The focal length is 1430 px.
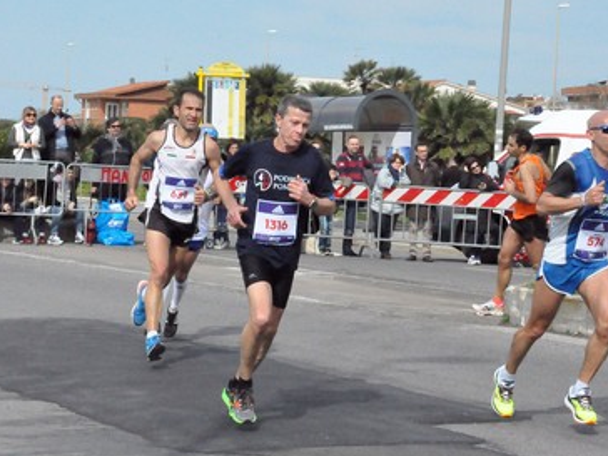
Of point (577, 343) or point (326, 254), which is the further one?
point (326, 254)

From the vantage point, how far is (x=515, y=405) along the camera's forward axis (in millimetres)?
9592

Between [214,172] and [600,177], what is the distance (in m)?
2.80

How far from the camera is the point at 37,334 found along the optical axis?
1177 cm

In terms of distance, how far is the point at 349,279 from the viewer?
1916cm

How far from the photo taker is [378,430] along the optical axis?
8309 mm

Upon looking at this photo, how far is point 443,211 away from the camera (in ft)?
81.4

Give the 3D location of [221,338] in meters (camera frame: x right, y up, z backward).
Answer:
(-0.71, -0.95, -12.27)

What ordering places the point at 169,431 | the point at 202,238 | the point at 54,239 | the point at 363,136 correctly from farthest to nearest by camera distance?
the point at 363,136, the point at 54,239, the point at 202,238, the point at 169,431

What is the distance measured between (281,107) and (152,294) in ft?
7.91

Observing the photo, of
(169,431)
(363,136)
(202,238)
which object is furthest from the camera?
(363,136)

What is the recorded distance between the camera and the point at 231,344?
11.8 m

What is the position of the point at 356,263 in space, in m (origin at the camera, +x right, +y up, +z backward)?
(0.84, -0.56, -22.90)

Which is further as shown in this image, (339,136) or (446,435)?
(339,136)

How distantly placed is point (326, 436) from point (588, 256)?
2073 mm

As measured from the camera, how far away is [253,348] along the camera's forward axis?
8324 millimetres

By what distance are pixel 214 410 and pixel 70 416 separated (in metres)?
0.90

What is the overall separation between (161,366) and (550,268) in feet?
9.89

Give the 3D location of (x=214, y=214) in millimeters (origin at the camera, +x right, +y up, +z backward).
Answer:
(-1580, 236, -25207)

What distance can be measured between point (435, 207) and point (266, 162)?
16407 millimetres

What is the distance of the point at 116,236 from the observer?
79.6ft

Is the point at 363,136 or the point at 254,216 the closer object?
the point at 254,216

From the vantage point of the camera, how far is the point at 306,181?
8.63m
